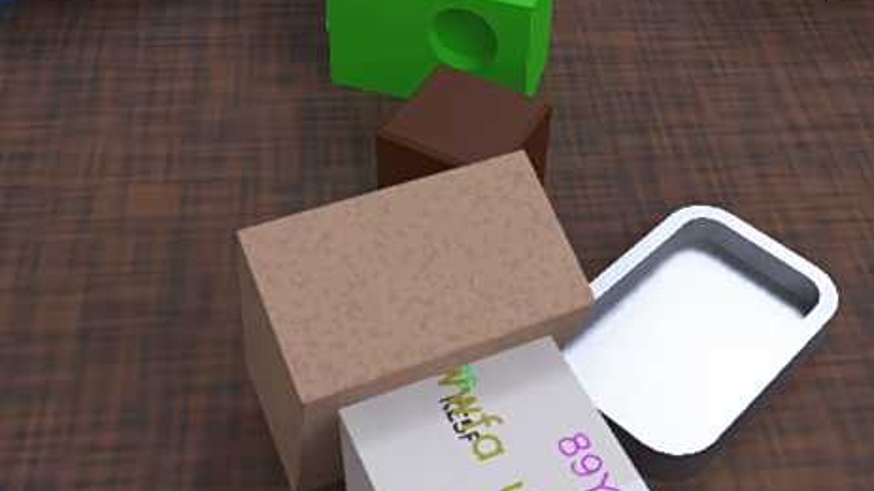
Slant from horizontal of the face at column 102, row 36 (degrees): 0 degrees
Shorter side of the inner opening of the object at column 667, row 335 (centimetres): 4.3 cm
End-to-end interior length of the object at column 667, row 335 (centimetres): 6.9 cm
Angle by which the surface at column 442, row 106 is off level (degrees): 0 degrees
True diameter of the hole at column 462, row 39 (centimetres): 2.2 cm
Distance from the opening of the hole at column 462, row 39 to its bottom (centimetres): 0.6 cm
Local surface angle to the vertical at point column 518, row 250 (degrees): 72 degrees
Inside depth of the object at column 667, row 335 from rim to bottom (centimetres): 0.8 cm
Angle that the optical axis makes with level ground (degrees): 47 degrees
